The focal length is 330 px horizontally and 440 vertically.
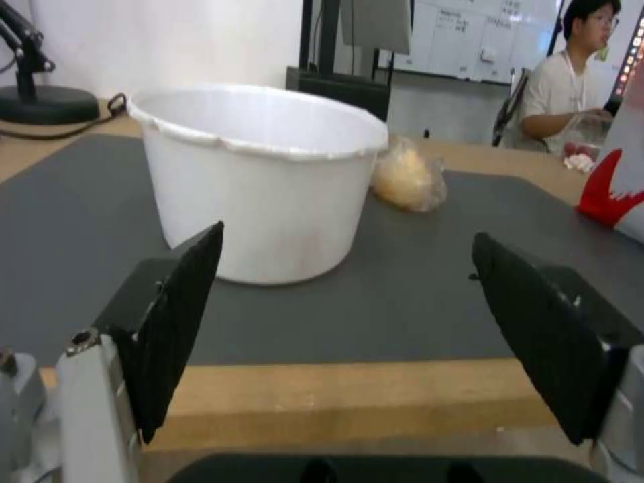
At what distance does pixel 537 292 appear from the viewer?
0.093 meters

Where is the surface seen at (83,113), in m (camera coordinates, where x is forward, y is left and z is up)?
(0.534, 0.394, 0.163)

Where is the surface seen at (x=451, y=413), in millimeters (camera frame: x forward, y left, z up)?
(205, -83, -81)

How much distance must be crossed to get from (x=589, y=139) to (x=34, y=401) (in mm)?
1111

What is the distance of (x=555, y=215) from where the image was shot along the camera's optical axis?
48.8 cm

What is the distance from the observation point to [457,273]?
313mm

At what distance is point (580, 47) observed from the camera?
6.292ft

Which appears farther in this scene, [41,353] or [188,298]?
[41,353]

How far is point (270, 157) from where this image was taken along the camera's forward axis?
0.208 meters

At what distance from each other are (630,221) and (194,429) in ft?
1.902

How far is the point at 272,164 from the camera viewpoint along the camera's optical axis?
0.211m

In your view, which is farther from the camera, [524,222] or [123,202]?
[524,222]

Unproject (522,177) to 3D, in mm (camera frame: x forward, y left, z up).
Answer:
(666, -416, 103)

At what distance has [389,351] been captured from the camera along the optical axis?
22.5 cm

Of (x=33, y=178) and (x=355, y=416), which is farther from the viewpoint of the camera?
(x=33, y=178)

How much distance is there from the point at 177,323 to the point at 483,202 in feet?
1.608

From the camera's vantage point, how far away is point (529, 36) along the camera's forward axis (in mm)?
2861

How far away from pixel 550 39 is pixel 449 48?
3.223 feet

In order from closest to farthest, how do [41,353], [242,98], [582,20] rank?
[41,353]
[242,98]
[582,20]

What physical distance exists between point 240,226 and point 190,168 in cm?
4.4

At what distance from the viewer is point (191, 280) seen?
0.339ft

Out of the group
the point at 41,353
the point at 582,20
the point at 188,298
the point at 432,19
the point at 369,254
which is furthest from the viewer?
the point at 432,19

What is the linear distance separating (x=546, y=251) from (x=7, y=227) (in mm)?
538
